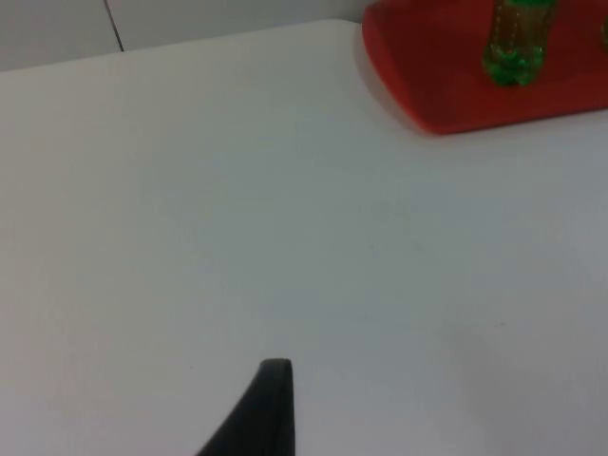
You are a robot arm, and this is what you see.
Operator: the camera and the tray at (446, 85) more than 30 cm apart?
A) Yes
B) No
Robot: A
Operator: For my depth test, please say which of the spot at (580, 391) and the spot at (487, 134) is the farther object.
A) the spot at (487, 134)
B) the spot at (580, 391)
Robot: A
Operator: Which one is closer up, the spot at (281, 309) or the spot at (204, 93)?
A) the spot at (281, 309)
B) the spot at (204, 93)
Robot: A
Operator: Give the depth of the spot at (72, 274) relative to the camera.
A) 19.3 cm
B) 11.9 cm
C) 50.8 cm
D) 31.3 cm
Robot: C
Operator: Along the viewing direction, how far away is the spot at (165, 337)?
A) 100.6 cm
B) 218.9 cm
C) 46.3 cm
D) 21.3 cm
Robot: C
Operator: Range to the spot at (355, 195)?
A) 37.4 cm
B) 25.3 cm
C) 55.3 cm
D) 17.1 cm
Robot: C
